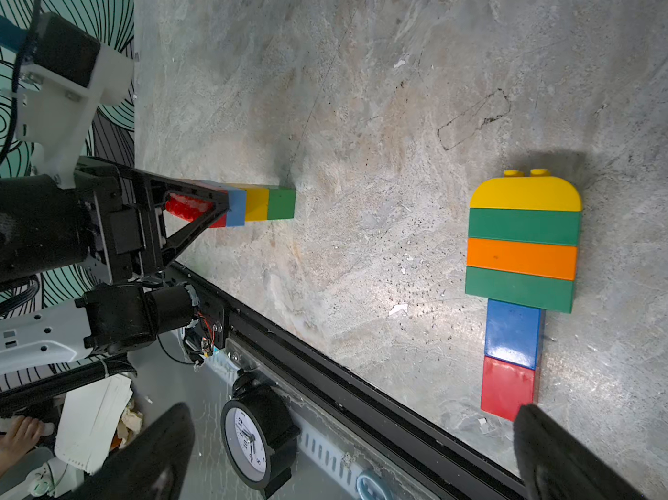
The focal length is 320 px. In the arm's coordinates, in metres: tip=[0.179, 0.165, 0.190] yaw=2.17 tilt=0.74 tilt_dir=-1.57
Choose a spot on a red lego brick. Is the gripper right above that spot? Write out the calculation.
Red lego brick: pixel (508, 382)
Where the gripper would land: (490, 306)
Gap right in the picture ~ 0.013 m
Gap up in the picture ~ -0.047 m
Picture right, in the arm's axes = (cos(yaw), sin(yaw)) = (cos(2.17), sin(2.17)) = (-0.564, 0.826)
Picture up, in the arm's axes = (-sin(yaw), cos(yaw)) = (-0.826, -0.564)
Move = gap right * picture right + gap up * picture up = 0.013 * (-0.564, 0.826) + (-0.047) * (-0.826, -0.564) = (0.031, 0.037) m
Goal = tip + move = (0.179, 0.165) + (0.031, 0.037) = (0.210, 0.202) m
Length of the move = sqrt(0.031**2 + 0.037**2) = 0.048 m
Lined up (within 0.02 m)? 0.048 >= 0.02, so no
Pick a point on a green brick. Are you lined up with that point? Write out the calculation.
Green brick: pixel (520, 289)
Where the gripper would land: (490, 306)
Gap right in the picture ~ 0.018 m
Gap up in the picture ~ 0.013 m
Picture right, in the arm's axes = (cos(yaw), sin(yaw)) = (cos(2.17), sin(2.17)) = (-0.564, 0.826)
Picture up, in the arm's axes = (-sin(yaw), cos(yaw)) = (-0.826, -0.564)
Move = gap right * picture right + gap up * picture up = 0.018 * (-0.564, 0.826) + 0.013 * (-0.826, -0.564) = (-0.021, 0.008) m
Goal = tip + move = (0.179, 0.165) + (-0.021, 0.008) = (0.158, 0.173) m
Length of the move = sqrt((-0.021)**2 + 0.008**2) = 0.022 m
Lined up (within 0.02 m)? 0.022 >= 0.02, so no
